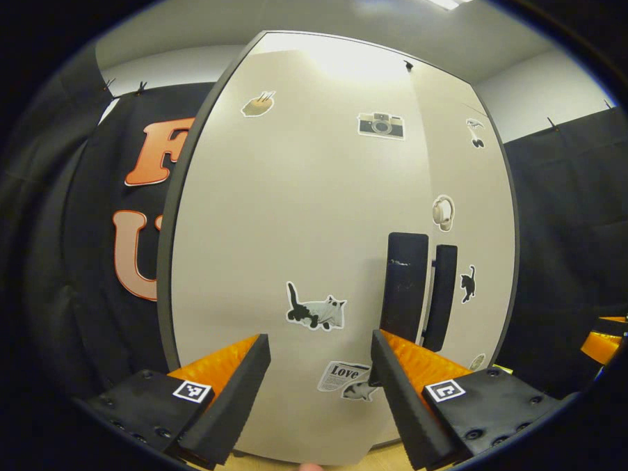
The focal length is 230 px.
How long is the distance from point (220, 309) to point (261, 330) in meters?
0.05

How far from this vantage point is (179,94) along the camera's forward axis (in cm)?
61.7

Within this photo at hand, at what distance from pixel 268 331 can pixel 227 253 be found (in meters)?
0.09

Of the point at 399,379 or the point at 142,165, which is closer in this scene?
the point at 399,379

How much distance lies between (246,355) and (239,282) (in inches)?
3.76

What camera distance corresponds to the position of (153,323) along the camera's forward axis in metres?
0.55

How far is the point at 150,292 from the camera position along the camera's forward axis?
1.794 feet

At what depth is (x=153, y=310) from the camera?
55.2 centimetres

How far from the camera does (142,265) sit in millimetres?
545

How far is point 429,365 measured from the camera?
8.8 centimetres

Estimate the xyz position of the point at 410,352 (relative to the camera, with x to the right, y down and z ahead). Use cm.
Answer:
(5.7, 7.9, 10.7)

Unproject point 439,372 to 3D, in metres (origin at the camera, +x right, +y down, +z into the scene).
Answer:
(0.062, 0.079, 0.079)

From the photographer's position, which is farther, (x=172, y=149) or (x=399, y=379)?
(x=172, y=149)

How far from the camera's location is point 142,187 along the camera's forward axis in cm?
55.6

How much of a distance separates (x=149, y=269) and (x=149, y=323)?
0.729 feet

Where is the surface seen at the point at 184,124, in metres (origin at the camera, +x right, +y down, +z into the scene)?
(-0.478, -0.461, 0.619)

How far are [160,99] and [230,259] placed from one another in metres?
0.96

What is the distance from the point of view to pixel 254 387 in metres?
0.10

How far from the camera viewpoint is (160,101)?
592 millimetres

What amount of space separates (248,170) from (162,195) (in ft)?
1.84
